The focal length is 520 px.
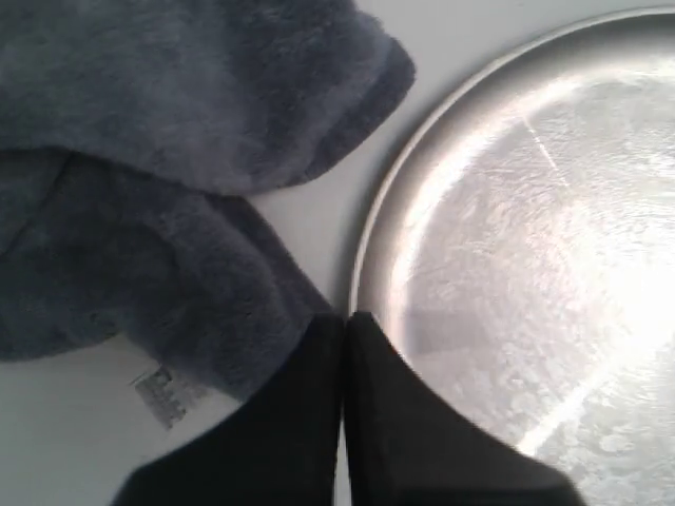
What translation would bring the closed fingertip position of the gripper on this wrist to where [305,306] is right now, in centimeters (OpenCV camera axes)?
(-1.6, -0.1, 11.1)

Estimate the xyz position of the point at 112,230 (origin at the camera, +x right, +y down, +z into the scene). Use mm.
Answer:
(-93, -1, 216)

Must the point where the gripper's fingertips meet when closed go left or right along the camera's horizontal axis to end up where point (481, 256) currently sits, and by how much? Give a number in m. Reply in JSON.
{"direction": "right", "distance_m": 0.063}

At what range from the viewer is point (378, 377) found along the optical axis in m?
0.086

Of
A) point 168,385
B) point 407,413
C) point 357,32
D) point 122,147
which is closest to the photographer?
point 407,413

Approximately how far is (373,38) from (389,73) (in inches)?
0.60

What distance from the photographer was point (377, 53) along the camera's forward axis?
0.213 meters

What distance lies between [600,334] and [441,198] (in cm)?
9.0

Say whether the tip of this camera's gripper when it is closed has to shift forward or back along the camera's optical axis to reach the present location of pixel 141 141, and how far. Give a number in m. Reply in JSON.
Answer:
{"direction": "forward", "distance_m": 0.057}

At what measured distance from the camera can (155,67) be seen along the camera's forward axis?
0.603 ft

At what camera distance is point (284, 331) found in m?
0.222

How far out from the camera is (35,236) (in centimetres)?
21.4

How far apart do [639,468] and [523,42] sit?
0.192 meters

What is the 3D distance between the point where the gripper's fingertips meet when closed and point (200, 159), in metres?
0.112

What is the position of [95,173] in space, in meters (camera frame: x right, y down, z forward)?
(-0.098, -0.024, 0.211)

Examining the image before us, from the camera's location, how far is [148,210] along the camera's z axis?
0.208 meters

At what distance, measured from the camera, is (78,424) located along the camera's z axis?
0.249 meters

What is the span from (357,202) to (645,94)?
134 millimetres

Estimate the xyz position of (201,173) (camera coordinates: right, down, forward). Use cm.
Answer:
(-5.2, -2.2, 20.0)

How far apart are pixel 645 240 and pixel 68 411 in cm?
27.5

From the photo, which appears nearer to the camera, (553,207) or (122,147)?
(122,147)

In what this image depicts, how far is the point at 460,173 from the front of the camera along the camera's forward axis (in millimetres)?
235

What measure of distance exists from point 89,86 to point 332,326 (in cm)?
11.5

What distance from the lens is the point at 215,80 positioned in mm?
209

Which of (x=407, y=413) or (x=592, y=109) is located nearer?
(x=407, y=413)

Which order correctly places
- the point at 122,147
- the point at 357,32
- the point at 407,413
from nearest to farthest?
the point at 407,413, the point at 122,147, the point at 357,32

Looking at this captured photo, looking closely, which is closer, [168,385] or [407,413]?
[407,413]
